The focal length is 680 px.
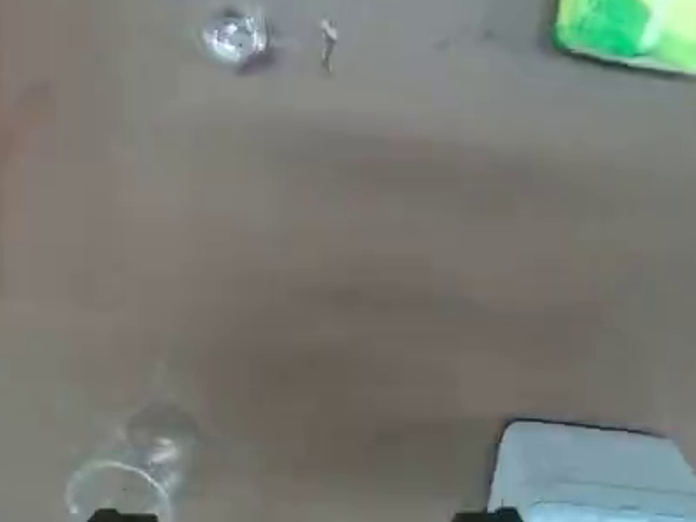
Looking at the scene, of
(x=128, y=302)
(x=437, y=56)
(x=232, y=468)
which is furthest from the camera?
(x=232, y=468)

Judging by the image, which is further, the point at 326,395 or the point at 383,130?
the point at 326,395

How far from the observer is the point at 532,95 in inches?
18.59

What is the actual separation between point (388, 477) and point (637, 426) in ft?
0.692

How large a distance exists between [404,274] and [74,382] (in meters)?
0.297

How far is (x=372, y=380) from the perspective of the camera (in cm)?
54.9

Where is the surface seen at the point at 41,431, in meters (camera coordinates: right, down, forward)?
(-0.273, 0.152, 0.593)

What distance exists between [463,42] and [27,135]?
0.324 metres

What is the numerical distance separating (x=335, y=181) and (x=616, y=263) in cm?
21.7

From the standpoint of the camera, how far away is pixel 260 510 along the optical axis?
1.965 ft

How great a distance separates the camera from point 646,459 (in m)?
0.500

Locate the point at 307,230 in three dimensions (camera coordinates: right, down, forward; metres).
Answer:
(-0.030, -0.022, 0.515)

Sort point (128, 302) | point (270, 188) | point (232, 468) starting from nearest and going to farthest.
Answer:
1. point (270, 188)
2. point (128, 302)
3. point (232, 468)

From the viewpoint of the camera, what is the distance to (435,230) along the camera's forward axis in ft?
1.662

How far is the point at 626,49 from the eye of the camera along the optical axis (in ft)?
1.332

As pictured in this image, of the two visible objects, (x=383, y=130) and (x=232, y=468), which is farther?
(x=232, y=468)

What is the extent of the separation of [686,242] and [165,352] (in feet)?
1.353

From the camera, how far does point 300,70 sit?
1.577ft

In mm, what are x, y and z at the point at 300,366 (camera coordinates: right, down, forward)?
(-39, 87, 551)

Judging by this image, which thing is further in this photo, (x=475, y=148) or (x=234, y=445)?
(x=234, y=445)

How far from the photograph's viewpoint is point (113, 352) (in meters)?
0.562

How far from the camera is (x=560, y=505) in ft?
1.428

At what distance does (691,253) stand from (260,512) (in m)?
0.419
